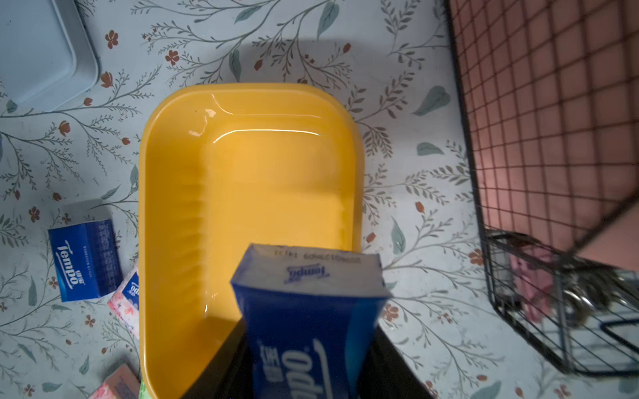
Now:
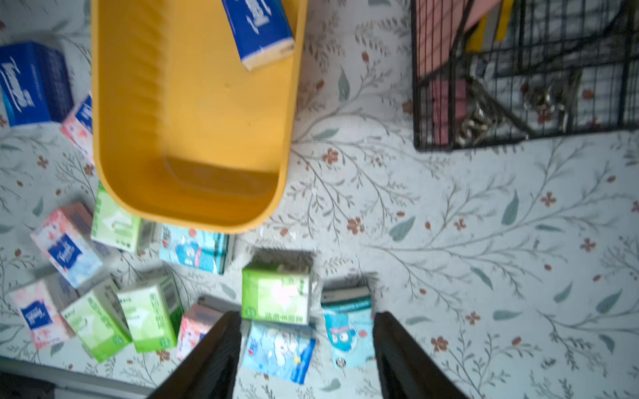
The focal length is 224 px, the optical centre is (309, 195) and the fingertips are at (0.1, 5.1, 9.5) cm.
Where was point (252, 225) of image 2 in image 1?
out of view
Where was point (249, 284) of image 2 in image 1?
out of view
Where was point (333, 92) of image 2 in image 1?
[387, 244]
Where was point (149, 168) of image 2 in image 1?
[191, 339]
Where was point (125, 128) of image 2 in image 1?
[169, 319]
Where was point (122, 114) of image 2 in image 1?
[168, 304]
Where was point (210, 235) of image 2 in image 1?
out of view
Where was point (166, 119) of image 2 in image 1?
[208, 279]
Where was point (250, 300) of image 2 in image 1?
out of view
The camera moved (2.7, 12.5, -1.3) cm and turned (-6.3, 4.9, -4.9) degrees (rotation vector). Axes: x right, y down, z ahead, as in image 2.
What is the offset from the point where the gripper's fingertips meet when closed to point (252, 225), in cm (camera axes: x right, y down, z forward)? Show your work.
Same point in image 1: out of view, so can't triangulate
Depth ≈ 19.0 cm
Right of the camera ≈ -4.9 cm
Down from the camera ≈ 2.4 cm
From the fingertips = (right, down, depth) − fingertips = (-4.9, 2.4, 19.0) − (0.1, 5.1, 9.5) = (-5.0, -2.7, 9.5) cm
Between the fingers? no
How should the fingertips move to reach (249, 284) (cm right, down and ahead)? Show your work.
Same point in image 1: out of view, so can't triangulate
Depth ≈ 23.9 cm
Right of the camera ≈ -6.5 cm
Down from the camera ≈ 8.8 cm
From the fingertips = (right, down, depth) − fingertips = (-6.5, 8.8, 23.9) − (0.1, 5.1, 9.5) = (-6.6, 3.7, 14.4) cm
Between the fingers? no
